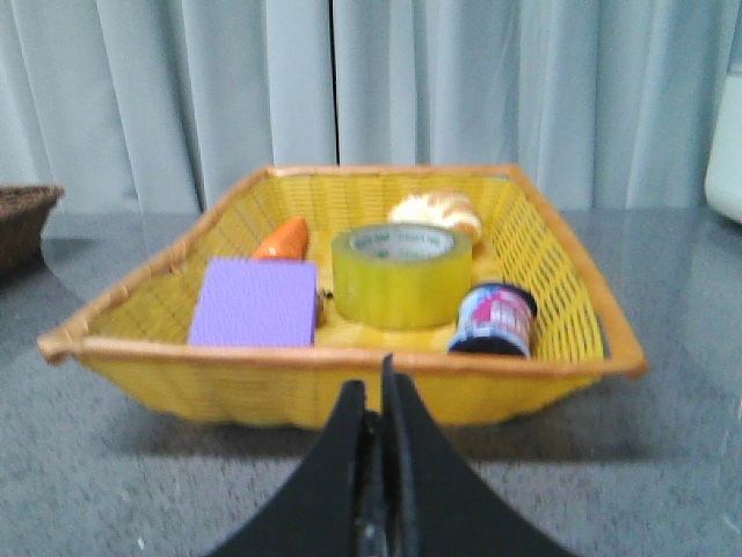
To pan the camera from the yellow tape roll toward the purple block at x=253, y=302, which way should it turn, left or right?
Left.
If the arm on the image's left takes whichever of the two is further left, which does it take, the yellow tape roll or the purple block at x=253, y=302?
The purple block.
If someone wrongly assumed the purple block at x=253, y=302 and the toy carrot were equally far from the camera, would they overestimate or underestimate how big the purple block at x=253, y=302 is compared with the toy carrot?
Overestimate.
Suppose one were moved onto the camera's line of sight to the other, both keeping their distances. Which of the purple block at x=253, y=302 or the toy carrot would be blocked?
The toy carrot.
If a perception system reported the toy carrot's side relative to the gripper in the camera view with left and right swapped by a bug, which side would it report, left or right?
Right.
